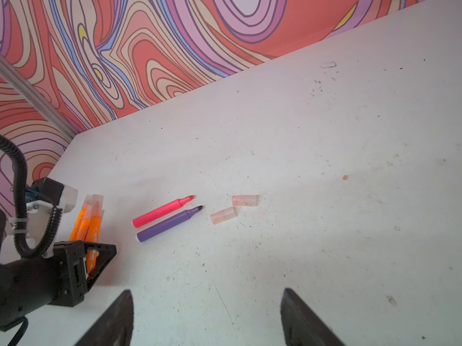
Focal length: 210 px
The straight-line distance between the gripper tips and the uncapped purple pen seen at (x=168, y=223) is 24.7 cm.
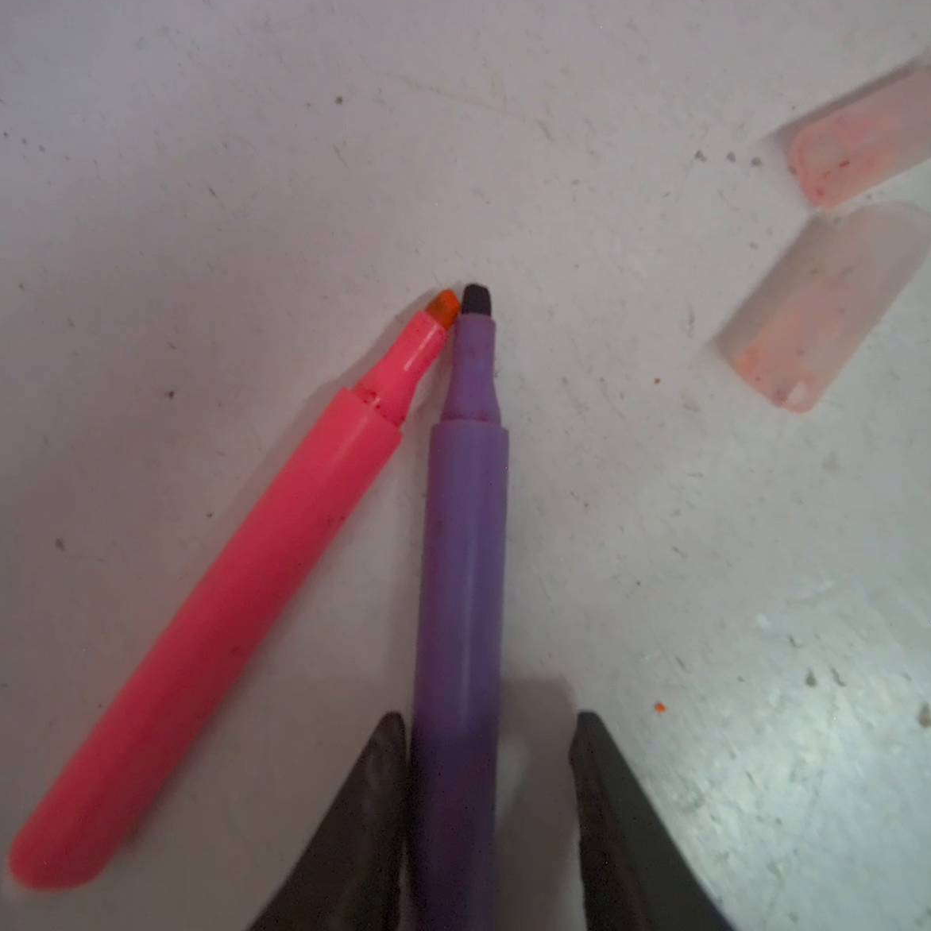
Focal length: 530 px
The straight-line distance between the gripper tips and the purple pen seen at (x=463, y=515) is 4.0 cm.
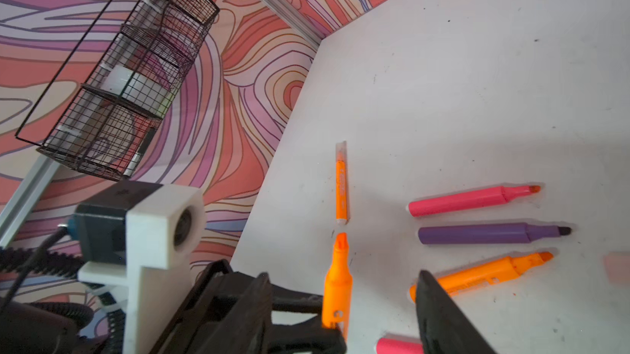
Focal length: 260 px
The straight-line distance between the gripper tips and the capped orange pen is 29.2 cm.
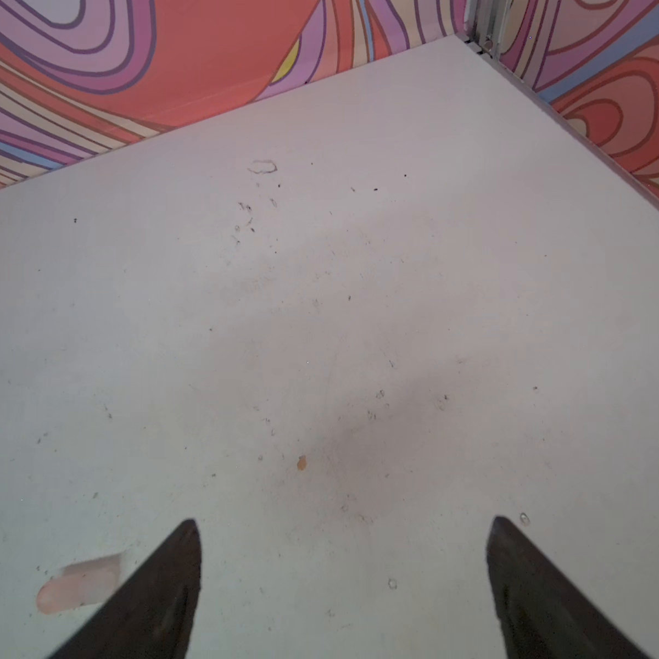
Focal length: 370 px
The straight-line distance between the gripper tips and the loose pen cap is 19.1 cm.
